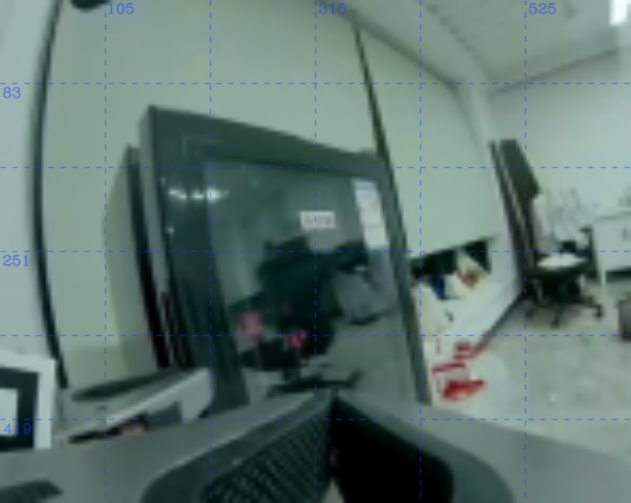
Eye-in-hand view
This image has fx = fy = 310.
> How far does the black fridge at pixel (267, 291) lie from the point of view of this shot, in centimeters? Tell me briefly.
Somewhere near 32.0 cm.
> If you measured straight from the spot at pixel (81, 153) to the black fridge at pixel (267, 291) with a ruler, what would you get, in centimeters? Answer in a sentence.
It's about 93.1 cm.
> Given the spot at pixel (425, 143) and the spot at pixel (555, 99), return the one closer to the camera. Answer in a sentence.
The spot at pixel (425, 143) sits closer.
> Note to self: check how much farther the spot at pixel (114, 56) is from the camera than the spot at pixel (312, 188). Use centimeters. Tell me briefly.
Approximately 52.3 cm.
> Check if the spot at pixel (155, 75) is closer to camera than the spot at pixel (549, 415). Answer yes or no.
yes
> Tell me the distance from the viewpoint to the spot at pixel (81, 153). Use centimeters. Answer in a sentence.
The depth is 84.2 cm.
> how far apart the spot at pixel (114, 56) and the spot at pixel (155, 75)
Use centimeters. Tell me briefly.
Roughly 16.9 cm in a straight line.
